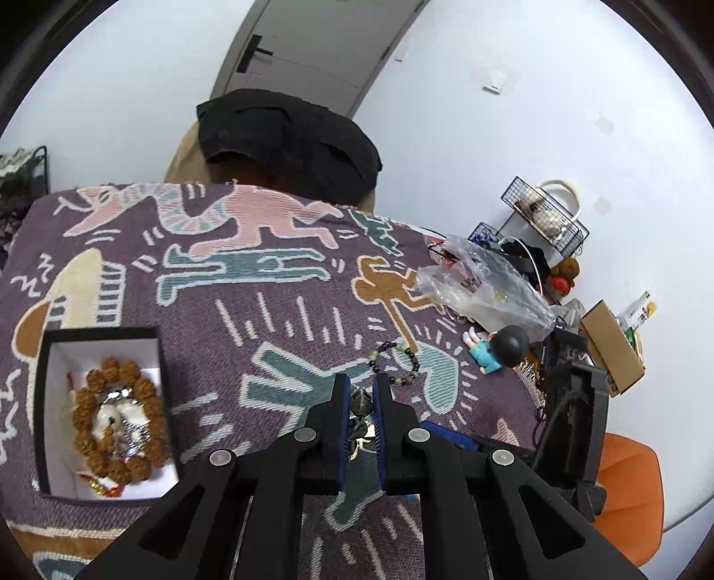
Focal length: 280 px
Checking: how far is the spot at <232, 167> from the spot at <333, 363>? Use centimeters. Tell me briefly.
The Euclidean distance from the spot at <232, 167> to the spot at <333, 363> measures 47 cm.
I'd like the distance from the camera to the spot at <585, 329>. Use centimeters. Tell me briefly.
The camera is separated from the spot at <585, 329> by 46 cm.
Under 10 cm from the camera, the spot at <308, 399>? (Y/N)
N
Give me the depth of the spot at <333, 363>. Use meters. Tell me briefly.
From the viewpoint of this photo, the spot at <333, 363> is 0.28 m away.
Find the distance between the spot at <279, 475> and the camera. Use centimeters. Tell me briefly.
The spot at <279, 475> sits 6 cm from the camera.
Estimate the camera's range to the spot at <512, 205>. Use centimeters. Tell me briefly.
The depth of the spot at <512, 205> is 69 cm.
